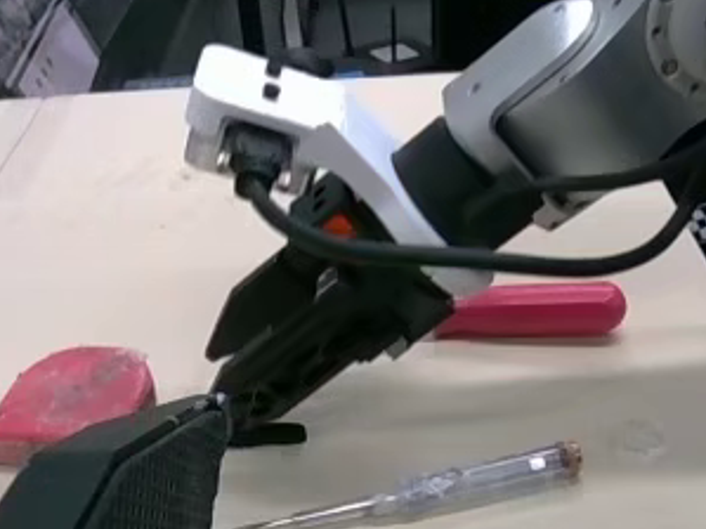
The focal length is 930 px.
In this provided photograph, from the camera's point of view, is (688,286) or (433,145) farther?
(688,286)

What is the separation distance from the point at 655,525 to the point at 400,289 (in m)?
0.13

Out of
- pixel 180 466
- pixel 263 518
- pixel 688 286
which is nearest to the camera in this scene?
pixel 180 466

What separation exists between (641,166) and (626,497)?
0.13 m

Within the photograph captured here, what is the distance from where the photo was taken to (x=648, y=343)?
1.349ft

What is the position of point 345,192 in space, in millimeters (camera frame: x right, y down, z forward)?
(-2, -23, 306)

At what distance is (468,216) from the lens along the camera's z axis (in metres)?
0.31

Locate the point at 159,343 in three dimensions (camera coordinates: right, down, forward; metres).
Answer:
(-0.091, 0.038, 0.449)

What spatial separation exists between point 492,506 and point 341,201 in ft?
0.42

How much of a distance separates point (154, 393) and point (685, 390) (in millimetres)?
226

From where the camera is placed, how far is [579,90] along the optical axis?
0.28 m

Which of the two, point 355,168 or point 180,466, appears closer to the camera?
point 180,466

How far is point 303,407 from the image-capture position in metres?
0.40

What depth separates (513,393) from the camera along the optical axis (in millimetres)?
393

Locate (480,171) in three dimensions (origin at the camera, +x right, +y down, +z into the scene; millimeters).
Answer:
(42, -30, 304)

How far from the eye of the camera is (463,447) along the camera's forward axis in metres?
0.37

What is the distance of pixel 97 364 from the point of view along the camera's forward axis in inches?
15.68

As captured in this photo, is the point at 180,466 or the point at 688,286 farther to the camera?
the point at 688,286

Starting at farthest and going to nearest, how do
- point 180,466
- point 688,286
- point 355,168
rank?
point 688,286 → point 355,168 → point 180,466

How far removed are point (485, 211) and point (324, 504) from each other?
131 mm

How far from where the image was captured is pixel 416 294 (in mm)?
318

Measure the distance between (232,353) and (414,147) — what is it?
0.356 ft

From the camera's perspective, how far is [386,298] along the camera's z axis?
0.32 metres
